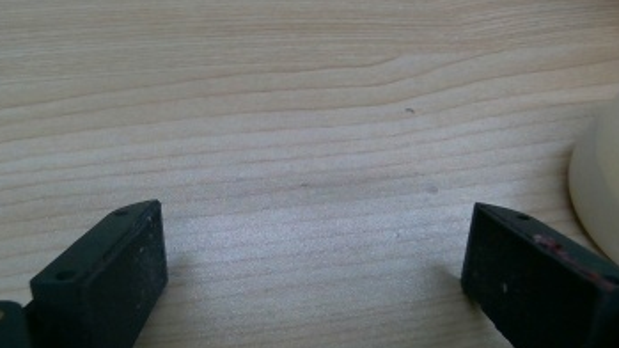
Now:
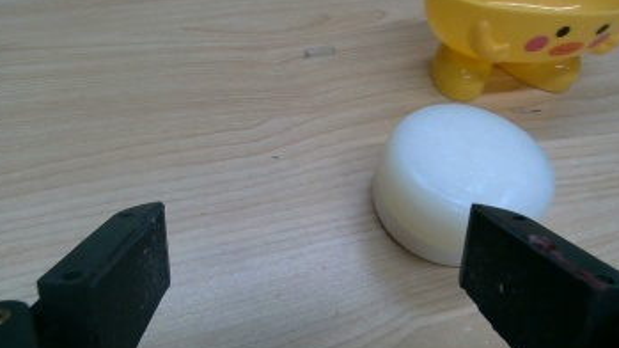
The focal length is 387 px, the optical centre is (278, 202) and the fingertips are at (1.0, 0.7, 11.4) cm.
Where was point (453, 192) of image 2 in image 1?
out of view
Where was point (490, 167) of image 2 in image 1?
out of view
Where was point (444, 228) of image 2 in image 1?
out of view
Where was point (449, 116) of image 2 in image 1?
out of view
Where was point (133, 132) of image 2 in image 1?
[210, 59]
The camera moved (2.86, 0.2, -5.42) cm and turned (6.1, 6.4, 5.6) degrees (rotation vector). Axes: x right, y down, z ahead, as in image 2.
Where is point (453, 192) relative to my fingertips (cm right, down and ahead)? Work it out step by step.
In image 1: out of view, so can't triangulate
Depth ≈ 13.8 cm
Right of the camera = (x − centre x) × depth / focal length = (453 − 278) × 13.8 / 387 = 6.2 cm
Down from the camera = (y − centre y) × depth / focal length = (192 − 202) × 13.8 / 387 = -0.4 cm
Offset = (right, down, depth) − fingertips = (6.2, -0.4, 13.8) − (1.0, 0.7, 11.4) = (5.2, -1.1, 2.4) cm
Between the fingers? no
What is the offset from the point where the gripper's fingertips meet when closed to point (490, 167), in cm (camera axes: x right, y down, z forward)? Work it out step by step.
In image 1: out of view, so can't triangulate
Depth ≈ 14.2 cm
Right of the camera = (x − centre x) × depth / focal length = (490 − 278) × 14.2 / 387 = 7.8 cm
Down from the camera = (y − centre y) × depth / focal length = (167 − 202) × 14.2 / 387 = -1.3 cm
Offset = (right, down, depth) − fingertips = (7.8, -1.3, 14.2) − (1.0, 0.7, 11.4) = (6.8, -2.0, 2.8) cm
Between the fingers? no
